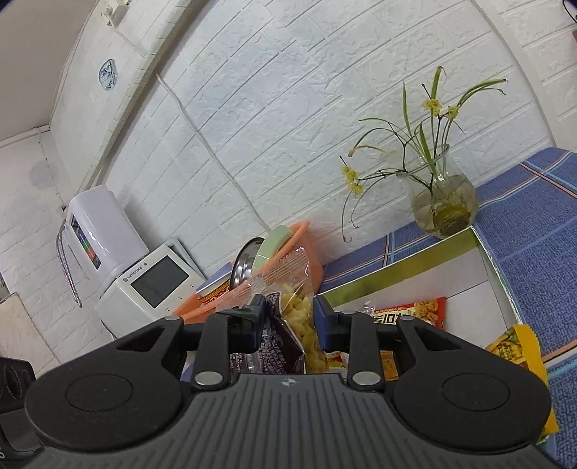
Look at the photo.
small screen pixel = column 152, row 285
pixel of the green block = Not found
